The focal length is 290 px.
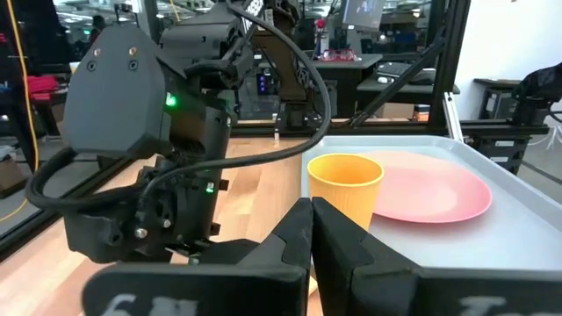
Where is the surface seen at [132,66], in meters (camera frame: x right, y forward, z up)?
(-0.084, 0.157, 0.052)

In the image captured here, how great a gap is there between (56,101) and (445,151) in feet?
7.051

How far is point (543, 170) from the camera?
2.436 m

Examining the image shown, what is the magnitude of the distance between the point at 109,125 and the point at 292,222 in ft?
0.413

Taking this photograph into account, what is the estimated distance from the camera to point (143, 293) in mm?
36

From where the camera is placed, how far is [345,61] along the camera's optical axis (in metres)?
1.171

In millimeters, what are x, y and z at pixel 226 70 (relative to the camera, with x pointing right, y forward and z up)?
(-43, 214, 68)

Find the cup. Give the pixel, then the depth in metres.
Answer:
(344, 186), 0.265 metres

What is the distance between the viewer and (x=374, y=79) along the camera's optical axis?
1.148 meters

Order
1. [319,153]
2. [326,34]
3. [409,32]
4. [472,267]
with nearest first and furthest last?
1. [472,267]
2. [319,153]
3. [326,34]
4. [409,32]

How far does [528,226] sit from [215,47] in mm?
441

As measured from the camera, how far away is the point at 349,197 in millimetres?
270

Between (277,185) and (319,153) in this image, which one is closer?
(277,185)

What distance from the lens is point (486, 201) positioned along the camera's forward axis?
39.0 cm

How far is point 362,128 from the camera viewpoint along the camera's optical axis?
74.3 centimetres

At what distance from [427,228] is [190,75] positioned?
33.9 cm

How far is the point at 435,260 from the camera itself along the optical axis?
0.319m

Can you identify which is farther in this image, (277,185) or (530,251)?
(277,185)
